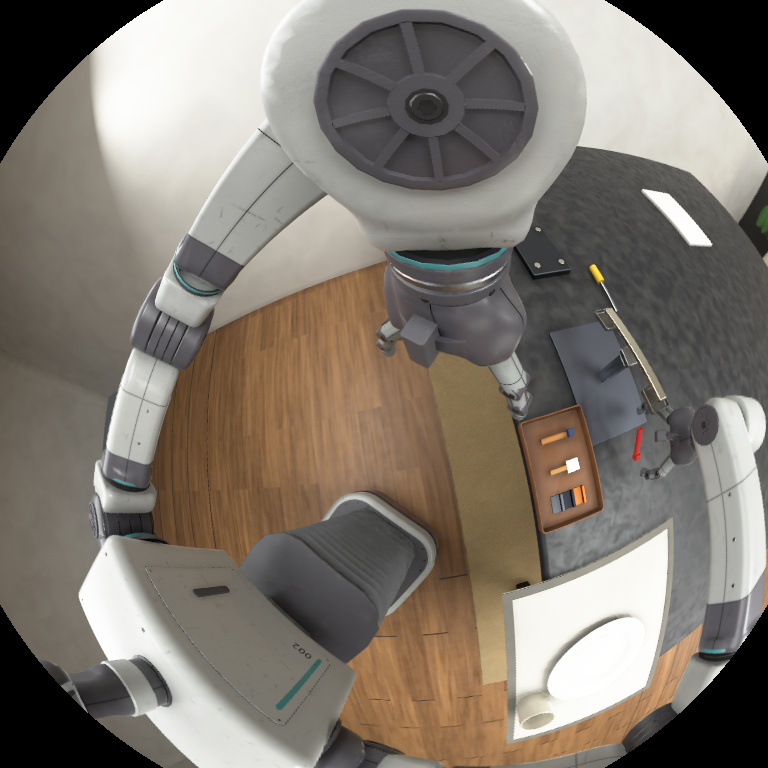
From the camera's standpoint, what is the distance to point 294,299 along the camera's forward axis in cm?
175.1

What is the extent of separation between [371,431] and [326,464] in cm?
29.6

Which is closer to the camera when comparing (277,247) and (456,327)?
(456,327)

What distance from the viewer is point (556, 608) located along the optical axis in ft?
1.037

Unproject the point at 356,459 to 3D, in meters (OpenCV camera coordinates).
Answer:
(-0.137, 0.375, 1.286)

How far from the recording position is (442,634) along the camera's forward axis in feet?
2.885

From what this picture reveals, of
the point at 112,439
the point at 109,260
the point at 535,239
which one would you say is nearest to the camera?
the point at 112,439

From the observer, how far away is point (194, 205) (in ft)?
3.007

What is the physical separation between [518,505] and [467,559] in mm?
337

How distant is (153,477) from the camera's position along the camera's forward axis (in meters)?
1.651

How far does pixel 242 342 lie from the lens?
5.784ft

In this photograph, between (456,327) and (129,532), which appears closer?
(456,327)

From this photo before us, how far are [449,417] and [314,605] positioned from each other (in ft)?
3.232

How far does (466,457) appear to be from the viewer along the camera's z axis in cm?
114.2

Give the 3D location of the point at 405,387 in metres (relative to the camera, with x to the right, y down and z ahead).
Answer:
(0.108, 0.018, 1.341)

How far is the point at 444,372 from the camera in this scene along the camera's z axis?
4.249ft

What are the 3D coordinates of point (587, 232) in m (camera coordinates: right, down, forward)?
(0.627, -0.466, 0.558)

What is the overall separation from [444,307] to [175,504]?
2382mm

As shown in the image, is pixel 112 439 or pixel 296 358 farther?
pixel 296 358

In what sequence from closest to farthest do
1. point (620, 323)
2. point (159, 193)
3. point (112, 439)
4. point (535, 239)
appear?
1. point (112, 439)
2. point (620, 323)
3. point (535, 239)
4. point (159, 193)

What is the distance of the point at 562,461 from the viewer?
0.421m

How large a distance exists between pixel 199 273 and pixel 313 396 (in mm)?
1296

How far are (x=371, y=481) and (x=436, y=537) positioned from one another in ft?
1.351
